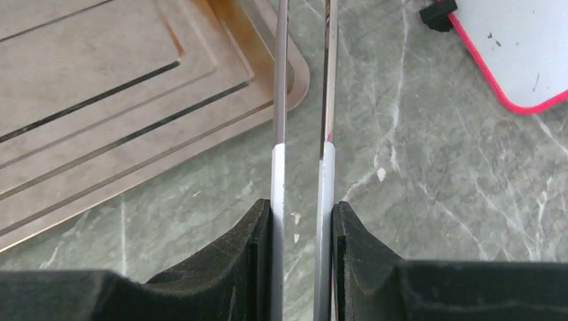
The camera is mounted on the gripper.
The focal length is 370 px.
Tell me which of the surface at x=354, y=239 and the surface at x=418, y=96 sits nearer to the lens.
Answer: The surface at x=354, y=239
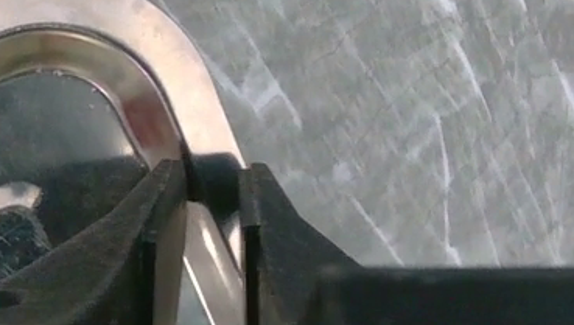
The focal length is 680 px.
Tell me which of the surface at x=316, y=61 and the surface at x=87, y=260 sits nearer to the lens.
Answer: The surface at x=87, y=260
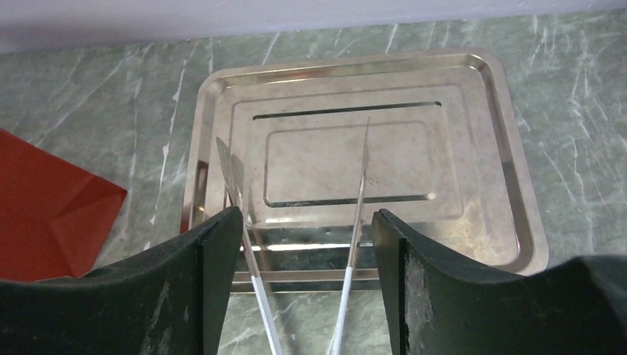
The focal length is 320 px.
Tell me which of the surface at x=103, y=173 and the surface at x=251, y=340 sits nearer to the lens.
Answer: The surface at x=251, y=340
